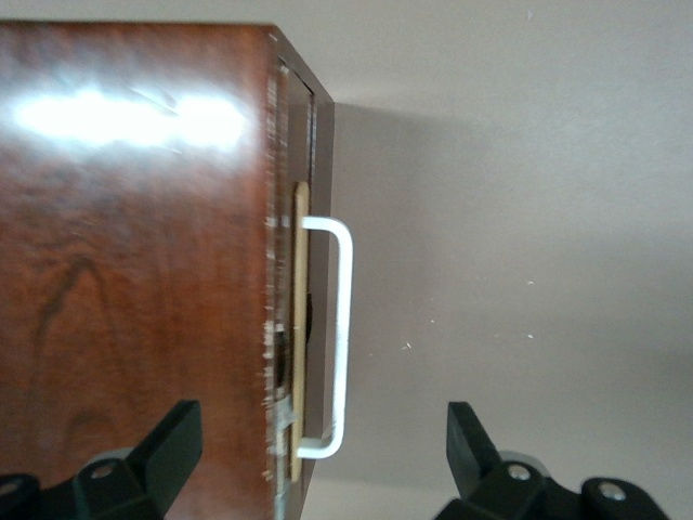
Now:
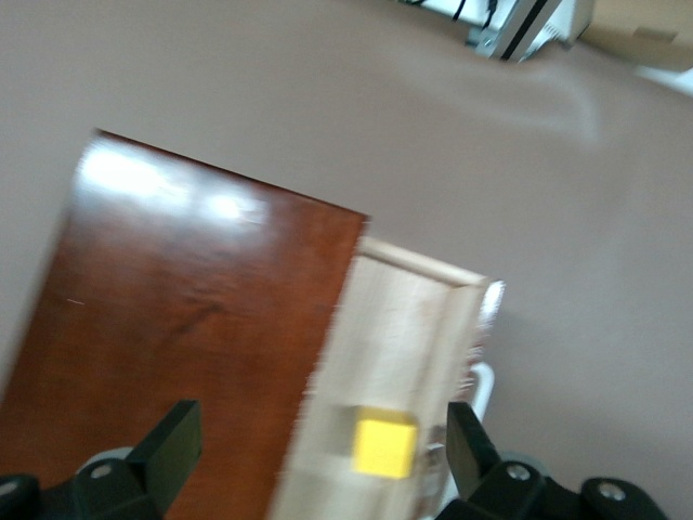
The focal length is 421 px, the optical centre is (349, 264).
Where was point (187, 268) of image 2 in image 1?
[17, 213]
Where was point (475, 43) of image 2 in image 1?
out of view
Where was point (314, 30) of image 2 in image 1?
out of view
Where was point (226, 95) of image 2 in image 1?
out of view
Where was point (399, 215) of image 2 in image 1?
[374, 46]
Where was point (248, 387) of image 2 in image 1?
[173, 369]
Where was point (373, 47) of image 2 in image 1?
out of view
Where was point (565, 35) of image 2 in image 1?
out of view
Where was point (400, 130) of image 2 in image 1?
out of view
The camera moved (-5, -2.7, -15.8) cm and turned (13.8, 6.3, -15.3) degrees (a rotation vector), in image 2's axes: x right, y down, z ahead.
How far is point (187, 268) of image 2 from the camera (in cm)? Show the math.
In image 1: (17, 213)
Lens distortion: small
Corrected for the turn = (17, 213) rotated by (-13.8, -6.3, 15.3) degrees = (-40, 215)
Parallax in x = -40 - 187 = -227 px
Pixels from centre = -40 - 349 = -389 px
Depth = (focal length * move right - pixels from centre * move ahead) / parallax = (421 * (-5) - (-389) * (-15.8)) / (-227) = (-2105 - 6146.2) / (-227) = -8251.2 / (-227) = 36.3 cm
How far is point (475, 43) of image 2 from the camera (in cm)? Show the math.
In image 1: out of view, so can't triangulate
Depth ≈ 58.6 cm
